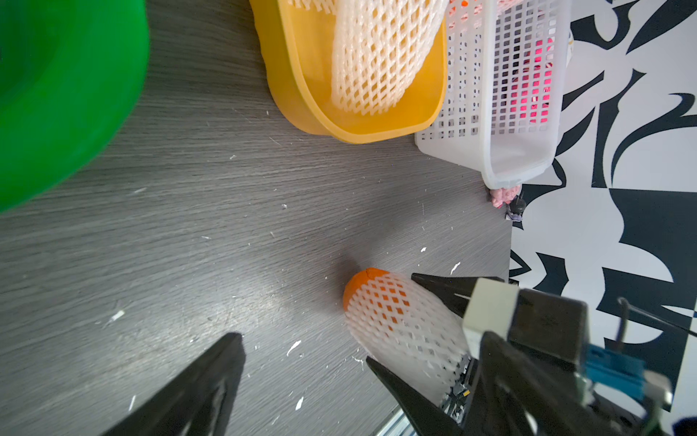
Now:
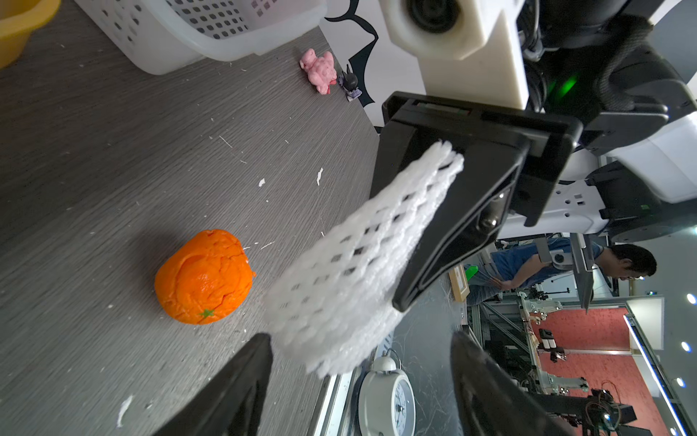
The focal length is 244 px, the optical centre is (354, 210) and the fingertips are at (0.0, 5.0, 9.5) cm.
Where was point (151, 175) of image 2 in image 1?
[383, 209]
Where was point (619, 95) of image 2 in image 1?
out of view
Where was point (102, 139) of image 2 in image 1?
[378, 177]
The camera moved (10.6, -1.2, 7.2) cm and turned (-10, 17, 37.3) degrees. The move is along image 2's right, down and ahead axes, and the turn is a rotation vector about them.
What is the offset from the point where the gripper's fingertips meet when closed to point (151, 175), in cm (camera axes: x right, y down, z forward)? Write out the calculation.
Match in image 1: (383, 209)
Lens distortion: small
Corrected for the turn = (383, 209) rotated by (10, -17, -37.3) degrees = (294, 174)
Shift in x = 294 - 151 = 143 px
Pixels from centre = 294 - 354 = -60 px
Depth = (focal length × move right - pixels from centre × move ahead) / shift = (244 × 10.6 - (-60) × 7.2) / 143 = (2586.4 - (-432)) / 143 = 3018.4 / 143 = 21.1 cm
Right of the camera ≈ -17.6 cm
Down from the camera ≈ -2.8 cm
Offset = (right, down, depth) - fingertips = (-17.6, -2.8, 21.1) - (0.0, 5.0, 9.5) = (-17.6, -7.8, 11.6) cm
Between the fingers? no
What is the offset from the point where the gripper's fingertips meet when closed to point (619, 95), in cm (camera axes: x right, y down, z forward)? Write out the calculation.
Match in image 1: out of view, so can't triangulate
Depth by eye ≈ 14.7 cm
Right of the camera ≈ 16.1 cm
Down from the camera ≈ -6.5 cm
Offset = (right, down, depth) - fingertips = (16.1, -6.5, 14.7) - (0.0, 5.0, 9.5) = (16.1, -11.5, 5.2) cm
Between the fingers? no
